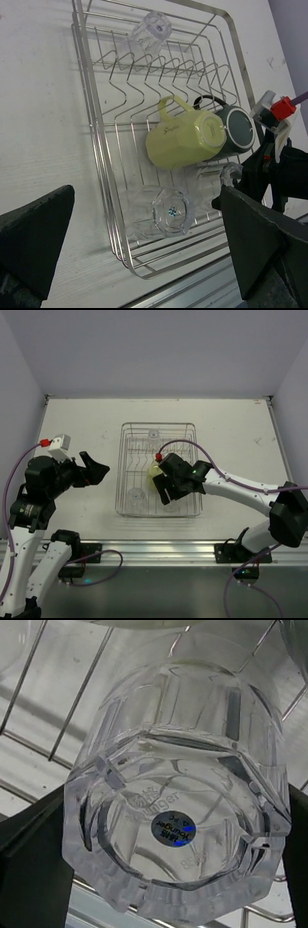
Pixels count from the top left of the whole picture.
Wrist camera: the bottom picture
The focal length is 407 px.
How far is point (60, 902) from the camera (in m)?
0.119
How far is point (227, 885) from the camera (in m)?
0.118
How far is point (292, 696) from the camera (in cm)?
21.2
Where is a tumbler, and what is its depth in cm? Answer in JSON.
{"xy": [172, 732], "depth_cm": 10.5}
